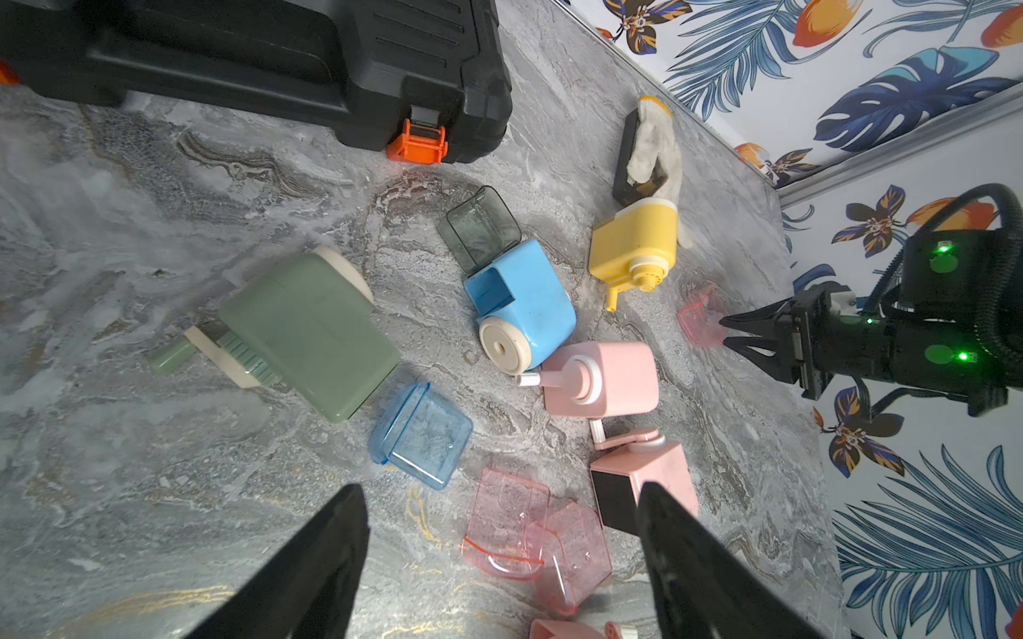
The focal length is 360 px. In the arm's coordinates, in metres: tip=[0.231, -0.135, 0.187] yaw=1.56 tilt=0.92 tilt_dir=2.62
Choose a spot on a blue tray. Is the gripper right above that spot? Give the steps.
Blue tray: pixel (424, 434)
Going straight down, the gripper lands at: (361, 455)
Gap right in the image ≈ 0.032 m
Gap up in the image ≈ 0.012 m
Image right, in the arm's axes = (cos(yaw), sin(yaw)) = (cos(1.56), sin(1.56)) = (0.011, 1.000)
Image up, in the arm's axes = (-sin(yaw), cos(yaw)) = (-1.000, 0.011)
Move = gap right · image right + gap up · image up = 0.032 · (0.011, 1.000) + 0.012 · (-1.000, 0.011) = (-0.012, 0.032) m
Target = tip + move = (0.231, -0.135) + (-0.012, 0.032) = (0.219, -0.103) m
Distance to move = √((-0.012)² + 0.032²) = 0.034 m
Lined up (within 0.02 m)? 0.034 ≥ 0.02, so no
